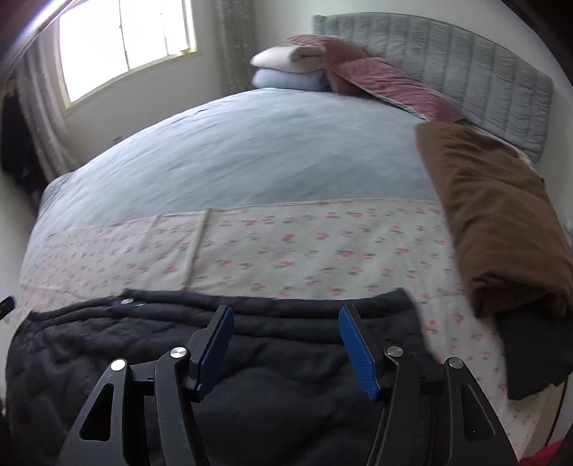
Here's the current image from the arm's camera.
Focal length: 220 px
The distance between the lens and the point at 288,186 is 38 cm.
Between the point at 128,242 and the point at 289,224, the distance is 28 cm.
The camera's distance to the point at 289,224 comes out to 31 cm.
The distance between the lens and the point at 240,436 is 13 cm.
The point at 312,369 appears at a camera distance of 17 cm.
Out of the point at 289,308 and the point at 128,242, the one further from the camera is the point at 128,242.
